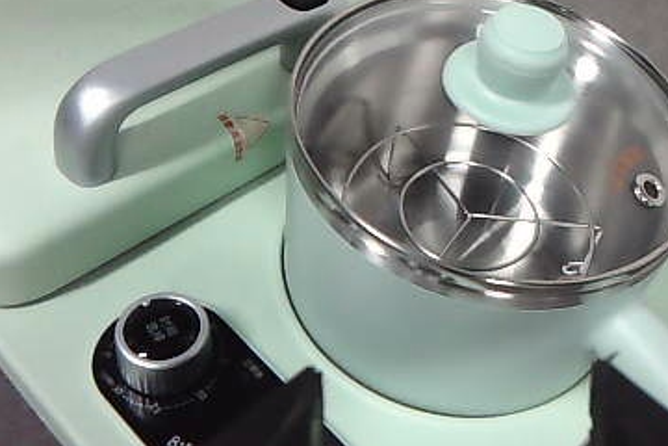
How much approach distance remains between the fingertips and the steel handle at pixel (x=95, y=106)?

Approx. 7.8 inches.

The steel handle at pixel (x=95, y=106) on the left side of the tool?

Yep.

